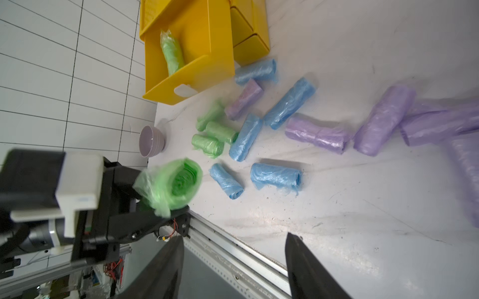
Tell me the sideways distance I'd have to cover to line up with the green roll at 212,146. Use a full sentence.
The lateral offset of the green roll at 212,146 from the gripper fingertips is 6.2 cm to the left.
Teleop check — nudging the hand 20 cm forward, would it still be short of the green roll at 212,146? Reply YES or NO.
YES
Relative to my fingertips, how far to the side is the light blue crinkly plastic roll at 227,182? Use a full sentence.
In the left-right direction, the light blue crinkly plastic roll at 227,182 is displaced from the claw by 1.9 cm to the left.
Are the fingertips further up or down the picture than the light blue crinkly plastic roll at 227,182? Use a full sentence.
In the picture, the fingertips appear further down.
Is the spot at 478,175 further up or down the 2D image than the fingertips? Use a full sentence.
The spot at 478,175 is further up in the 2D image.
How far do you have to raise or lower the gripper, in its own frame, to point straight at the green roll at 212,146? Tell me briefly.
Move 11.0 cm down.
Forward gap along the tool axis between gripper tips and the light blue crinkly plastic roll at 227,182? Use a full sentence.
Looking down the gripper's axis, the fingertips are behind the light blue crinkly plastic roll at 227,182 by 26.9 cm.
